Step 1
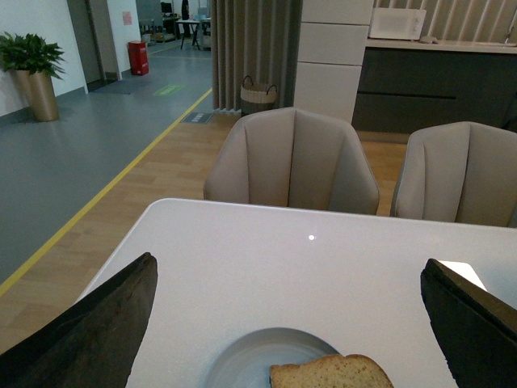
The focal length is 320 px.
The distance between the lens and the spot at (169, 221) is 765 mm.
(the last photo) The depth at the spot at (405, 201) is 826 mm.
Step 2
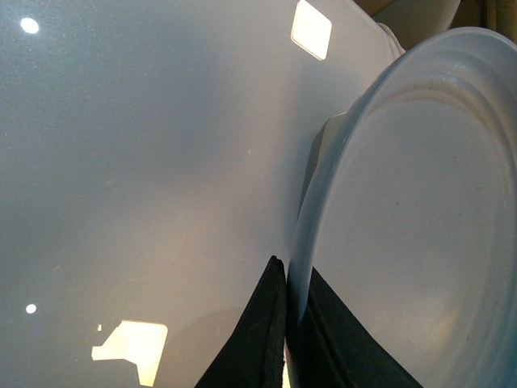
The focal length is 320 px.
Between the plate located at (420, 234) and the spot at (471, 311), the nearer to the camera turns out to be the plate located at (420, 234).
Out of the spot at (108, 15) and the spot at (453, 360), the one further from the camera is the spot at (108, 15).
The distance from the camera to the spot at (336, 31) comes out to 544 mm.
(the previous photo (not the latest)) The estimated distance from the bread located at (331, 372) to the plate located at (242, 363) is 122 mm.
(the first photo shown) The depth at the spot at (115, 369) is 78 mm.
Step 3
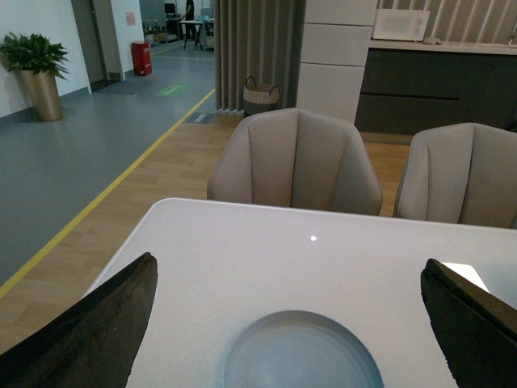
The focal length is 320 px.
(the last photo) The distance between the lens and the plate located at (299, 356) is 454 mm.
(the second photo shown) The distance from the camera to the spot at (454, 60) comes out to 133 mm.
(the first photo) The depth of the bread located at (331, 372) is 397 mm.
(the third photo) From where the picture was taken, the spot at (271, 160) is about 921 mm away.
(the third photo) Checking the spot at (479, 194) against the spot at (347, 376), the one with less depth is the spot at (347, 376).
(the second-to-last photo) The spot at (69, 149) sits 310 mm from the camera.
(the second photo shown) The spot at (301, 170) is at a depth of 473 mm.
